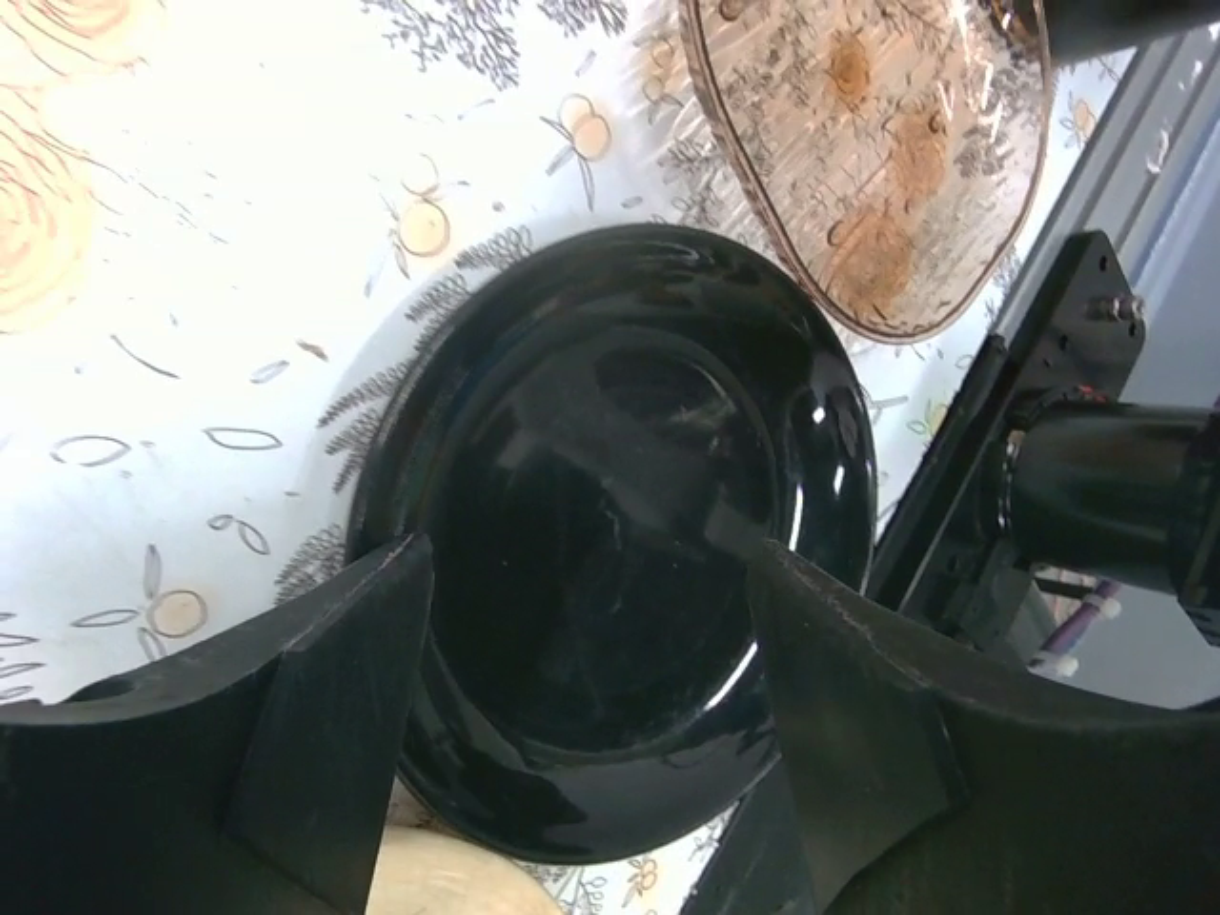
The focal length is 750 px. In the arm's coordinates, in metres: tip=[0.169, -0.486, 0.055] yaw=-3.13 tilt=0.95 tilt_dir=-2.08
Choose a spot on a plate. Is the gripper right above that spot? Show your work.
Plate: at (633, 410)
Where the gripper would land: (530, 536)
Offset right in the picture ≈ 0.026 m
Offset up in the picture ≈ 0.028 m
Picture right, in the arm's axes = (cos(yaw), sin(yaw)) = (cos(-3.13), sin(-3.13)) = (-1.000, -0.012)
Picture up, in the arm's axes = (-sin(yaw), cos(yaw)) = (0.012, -1.000)
Move = offset right × picture right + offset up × picture up = 0.026 × (-1.000, -0.012) + 0.028 × (0.012, -1.000) = (-0.026, -0.028) m
New position = tip + move = (0.169, -0.486) + (-0.026, -0.028) = (0.143, -0.514) m
Length of the move = √((-0.026)² + (-0.028)²) = 0.038 m
Lined up (within 0.02 m)? 0.038 ≥ 0.02, so no
